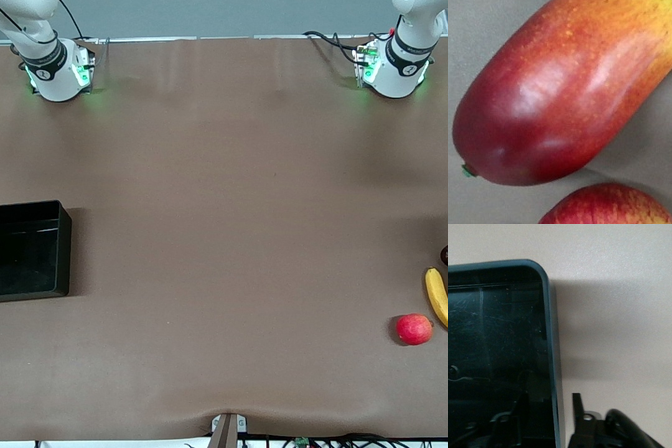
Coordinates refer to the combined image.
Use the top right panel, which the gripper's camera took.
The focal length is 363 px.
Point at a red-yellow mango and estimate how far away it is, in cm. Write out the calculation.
Pixel: (567, 82)
Edge pixels: (516, 33), (622, 126)
Size in pixels = sqrt((622 - 516)^2 + (126 - 33)^2) = 141 px
True size ≈ 6.1 cm
Depth = focal length * true size / size in pixels = 363 * 6.1 / 141 = 15.7 cm
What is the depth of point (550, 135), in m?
0.150
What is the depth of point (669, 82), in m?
0.198
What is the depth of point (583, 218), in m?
0.146
